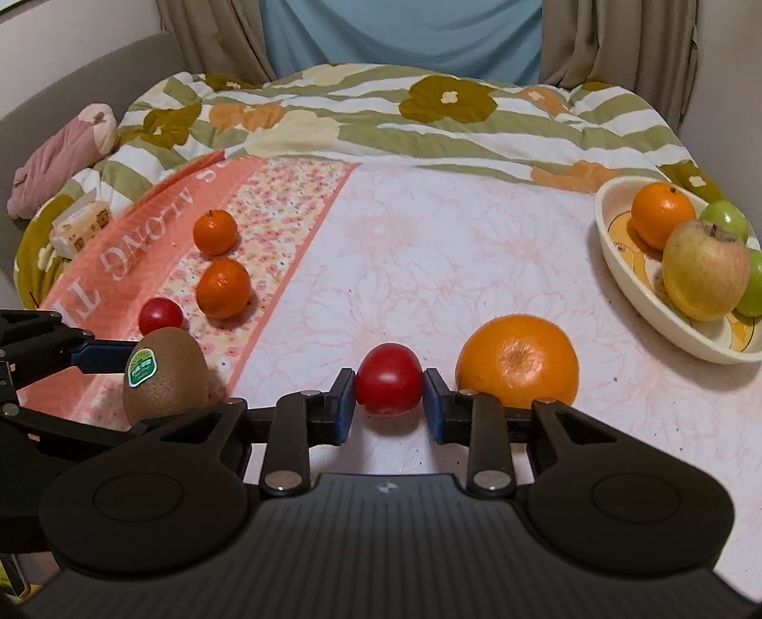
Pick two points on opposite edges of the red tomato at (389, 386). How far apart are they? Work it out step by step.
Real size: about 2.9 cm
Edges: (389, 343), (389, 416)
Size in pixels = 416 - 343 = 73 px
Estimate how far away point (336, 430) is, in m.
0.093
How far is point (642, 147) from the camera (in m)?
0.743
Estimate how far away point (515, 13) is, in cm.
98.9
